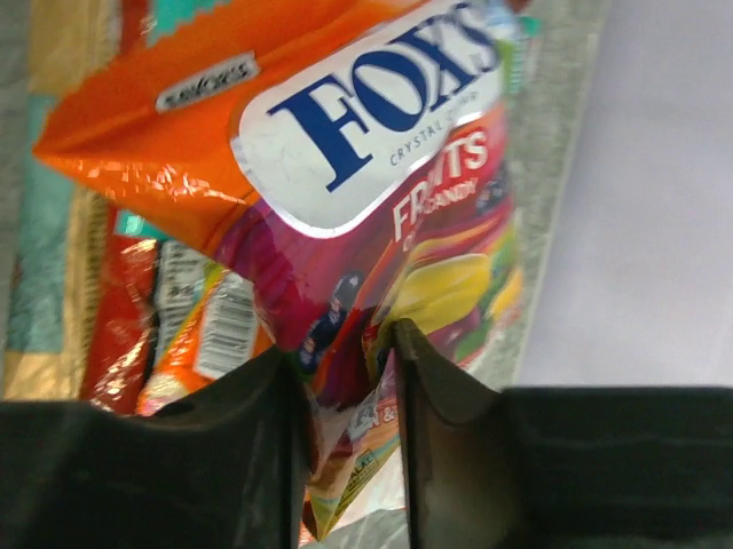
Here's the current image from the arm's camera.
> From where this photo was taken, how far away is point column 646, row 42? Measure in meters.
0.330 meters.
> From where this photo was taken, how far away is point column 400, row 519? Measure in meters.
0.345 meters.
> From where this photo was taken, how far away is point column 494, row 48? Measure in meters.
0.133 meters.
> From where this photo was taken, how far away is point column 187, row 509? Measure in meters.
0.049 meters.
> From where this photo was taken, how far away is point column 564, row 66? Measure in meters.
0.304 meters.
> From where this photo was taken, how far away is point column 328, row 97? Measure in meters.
0.102 meters.
